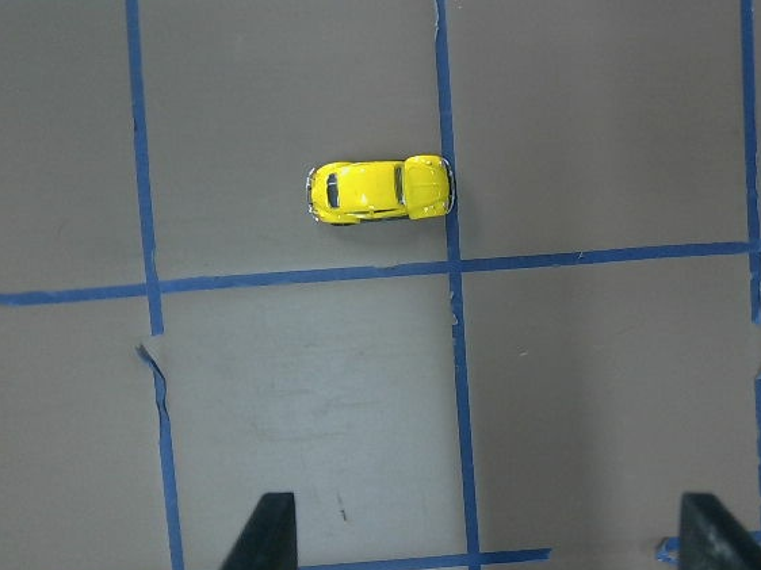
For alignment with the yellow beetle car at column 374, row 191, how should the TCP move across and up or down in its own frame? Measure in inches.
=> left: 2.3 inches, up: 3.5 inches
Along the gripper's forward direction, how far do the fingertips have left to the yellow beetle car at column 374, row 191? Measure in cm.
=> 31.1 centimetres
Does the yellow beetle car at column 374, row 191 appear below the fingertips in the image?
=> no
